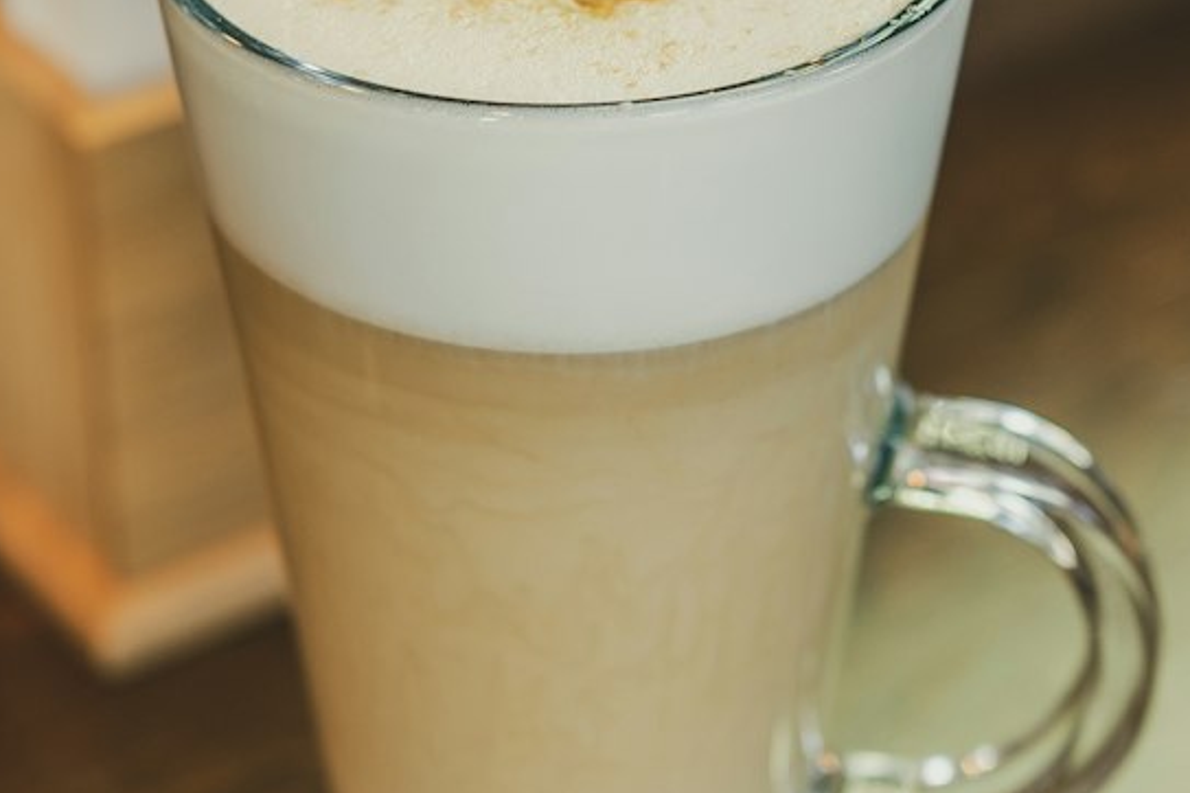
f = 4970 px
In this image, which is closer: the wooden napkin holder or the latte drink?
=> The latte drink
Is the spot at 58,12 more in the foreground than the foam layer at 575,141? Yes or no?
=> No
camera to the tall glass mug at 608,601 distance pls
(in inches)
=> 19.7 inches
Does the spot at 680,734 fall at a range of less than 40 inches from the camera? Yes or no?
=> Yes
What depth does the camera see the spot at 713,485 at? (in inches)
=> 19.5 inches
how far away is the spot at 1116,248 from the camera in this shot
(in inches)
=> 27.7 inches
